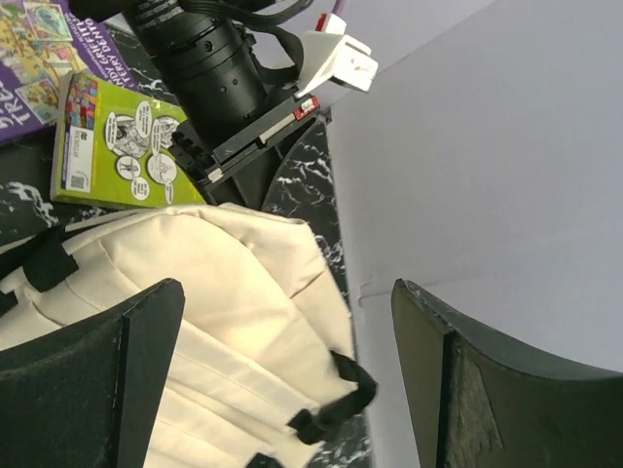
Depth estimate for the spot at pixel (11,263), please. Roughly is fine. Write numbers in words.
twenty-four centimetres

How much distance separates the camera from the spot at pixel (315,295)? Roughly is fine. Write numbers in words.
thirty-six centimetres

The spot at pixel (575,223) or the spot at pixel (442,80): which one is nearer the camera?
the spot at pixel (575,223)

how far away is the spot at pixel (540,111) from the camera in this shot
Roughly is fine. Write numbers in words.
sixty centimetres

